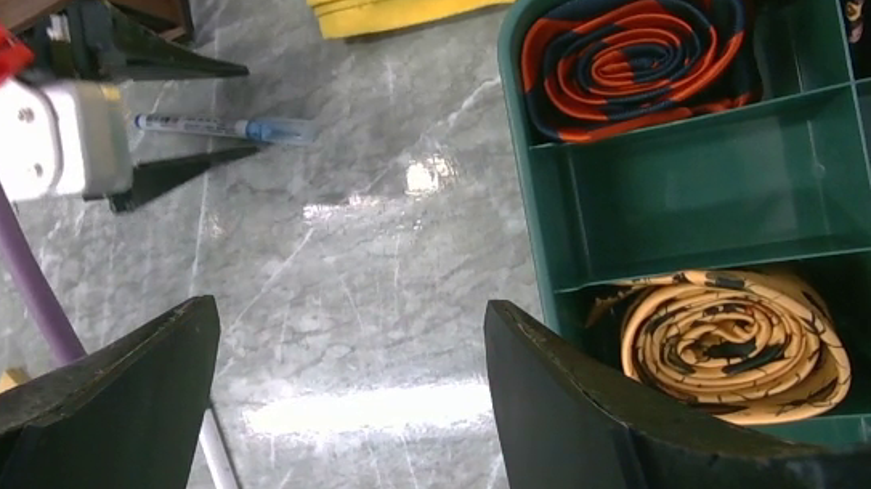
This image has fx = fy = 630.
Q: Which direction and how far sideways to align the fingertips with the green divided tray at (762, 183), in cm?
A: Best guess: 18.6 centimeters to the right.
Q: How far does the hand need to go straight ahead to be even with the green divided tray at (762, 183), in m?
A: About 0.122 meters along the axis.
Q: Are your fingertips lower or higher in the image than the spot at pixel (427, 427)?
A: In the image, the fingertips appear higher than the spot at pixel (427, 427).
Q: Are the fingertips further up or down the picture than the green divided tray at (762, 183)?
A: The fingertips are further down in the picture.
